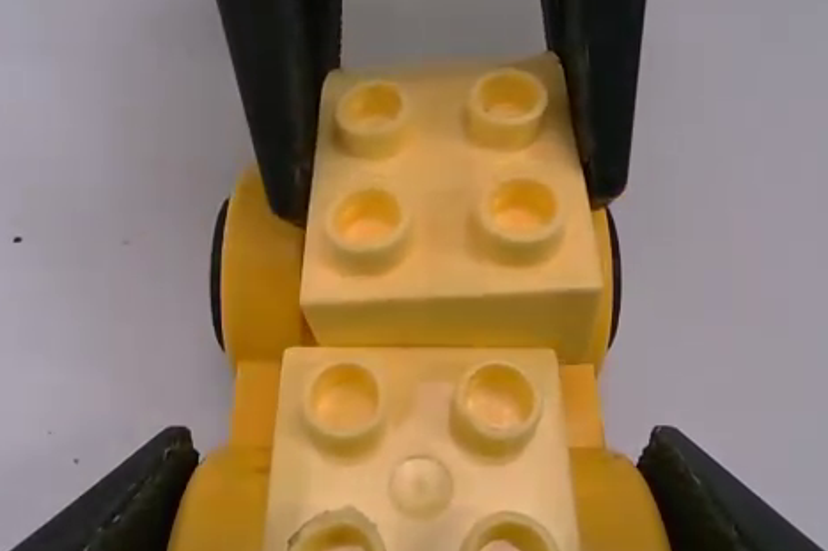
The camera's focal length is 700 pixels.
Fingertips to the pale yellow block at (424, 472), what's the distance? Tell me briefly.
My estimate: 0.026 m.
